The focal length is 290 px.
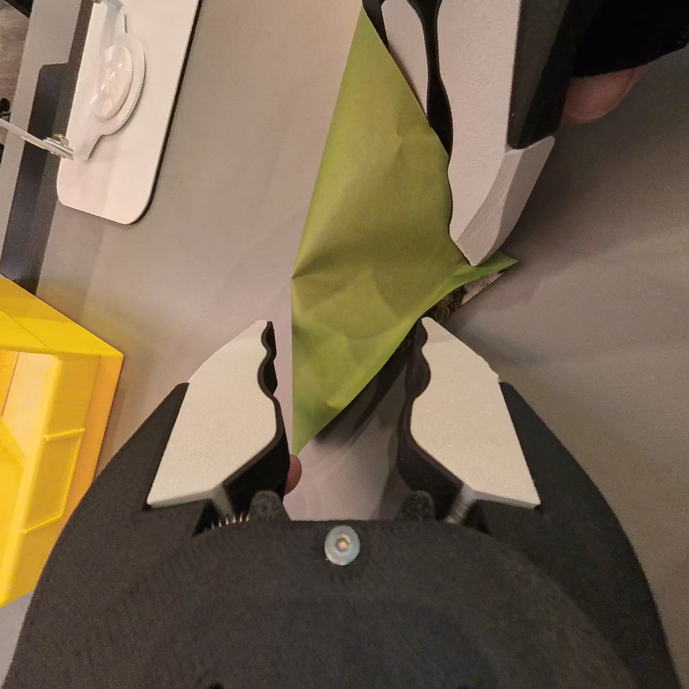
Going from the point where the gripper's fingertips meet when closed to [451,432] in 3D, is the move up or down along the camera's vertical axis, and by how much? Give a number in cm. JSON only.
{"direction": "down", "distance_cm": 3.3}

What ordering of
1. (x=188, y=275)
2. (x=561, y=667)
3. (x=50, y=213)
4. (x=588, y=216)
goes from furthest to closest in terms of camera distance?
(x=50, y=213), (x=188, y=275), (x=588, y=216), (x=561, y=667)

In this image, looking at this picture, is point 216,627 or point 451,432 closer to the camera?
point 216,627

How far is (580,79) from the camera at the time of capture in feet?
0.251

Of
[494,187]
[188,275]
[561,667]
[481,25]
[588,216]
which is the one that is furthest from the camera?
[188,275]

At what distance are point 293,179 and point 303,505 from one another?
0.199 m

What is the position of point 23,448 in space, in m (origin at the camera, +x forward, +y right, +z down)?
(0.316, -0.351, 0.114)

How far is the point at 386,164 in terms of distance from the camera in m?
0.106

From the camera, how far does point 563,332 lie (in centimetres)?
12.0

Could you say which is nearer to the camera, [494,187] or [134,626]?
[134,626]

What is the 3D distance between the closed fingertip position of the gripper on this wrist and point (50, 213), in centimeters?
39.3

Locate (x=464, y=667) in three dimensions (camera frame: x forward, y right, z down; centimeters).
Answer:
(3.7, 1.5, 4.2)

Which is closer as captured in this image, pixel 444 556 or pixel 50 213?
pixel 444 556

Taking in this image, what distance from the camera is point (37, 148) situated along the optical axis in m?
0.340

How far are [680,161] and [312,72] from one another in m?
0.189

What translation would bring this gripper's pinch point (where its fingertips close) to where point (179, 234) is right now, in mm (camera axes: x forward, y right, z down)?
(84, -129, -75)

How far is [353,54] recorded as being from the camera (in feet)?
0.333

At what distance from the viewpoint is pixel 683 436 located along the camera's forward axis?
4.09 inches

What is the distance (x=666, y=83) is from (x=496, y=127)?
0.317 feet

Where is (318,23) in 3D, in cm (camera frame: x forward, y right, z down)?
(17.8, -1.6, -19.8)

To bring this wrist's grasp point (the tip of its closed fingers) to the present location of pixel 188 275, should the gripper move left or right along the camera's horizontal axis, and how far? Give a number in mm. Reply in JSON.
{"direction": "left", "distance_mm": 118}

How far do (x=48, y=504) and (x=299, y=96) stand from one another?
13.48 inches

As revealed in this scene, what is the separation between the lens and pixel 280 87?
0.189 m

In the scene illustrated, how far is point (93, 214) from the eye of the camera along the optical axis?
0.274 metres

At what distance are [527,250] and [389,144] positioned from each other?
0.075 meters

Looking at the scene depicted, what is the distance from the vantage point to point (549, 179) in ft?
0.407

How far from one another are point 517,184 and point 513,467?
0.266 ft
